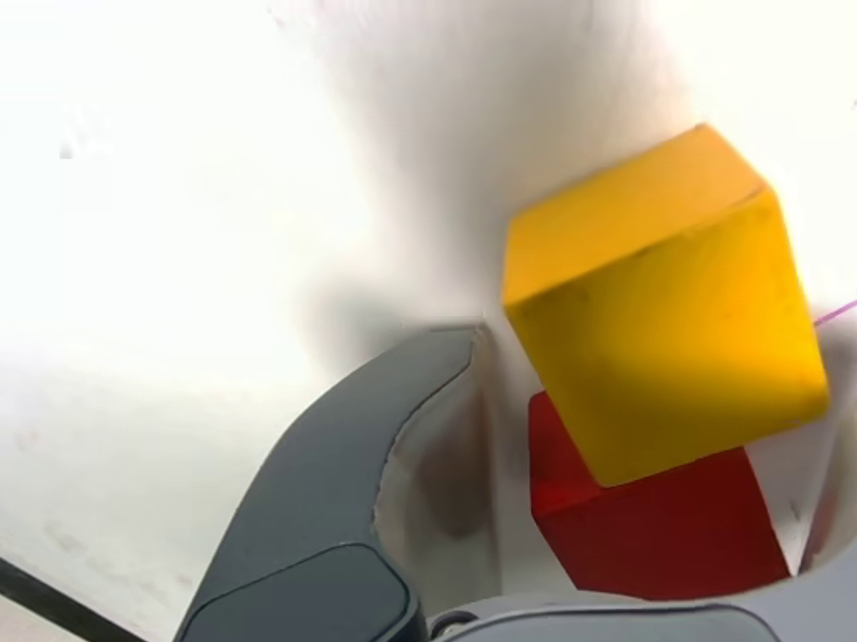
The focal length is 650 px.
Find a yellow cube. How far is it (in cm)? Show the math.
Position in the image: (654, 298)
Edges: (540, 376), (791, 255)
Apparent span = √((791 − 540)² + (376 − 255)²) = 279 px
Physical span ≈ 3.9 cm
Distance = focal length × physical span / apparent span = 650 × 3.9 / 279 = 9.1 cm
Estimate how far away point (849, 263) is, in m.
0.129
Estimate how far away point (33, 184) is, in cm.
13.0
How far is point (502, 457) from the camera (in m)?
0.163
